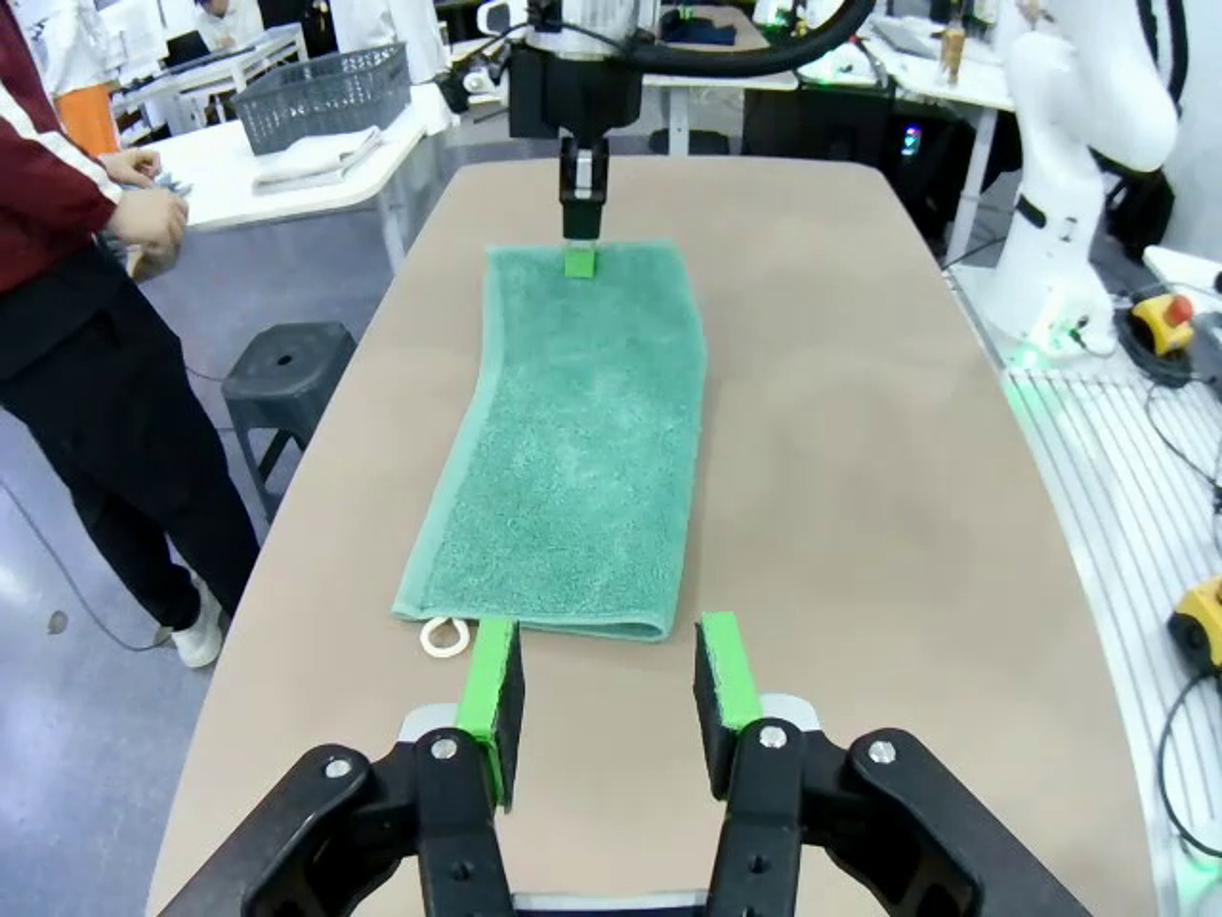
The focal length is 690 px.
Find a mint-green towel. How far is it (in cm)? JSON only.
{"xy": [554, 530], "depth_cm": 47.0}
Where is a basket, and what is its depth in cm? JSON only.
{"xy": [340, 94], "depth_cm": 103.0}
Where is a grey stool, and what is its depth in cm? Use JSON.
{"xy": [281, 381], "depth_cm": 134.4}
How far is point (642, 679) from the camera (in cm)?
39.4
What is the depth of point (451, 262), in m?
0.73
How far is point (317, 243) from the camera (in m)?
2.63
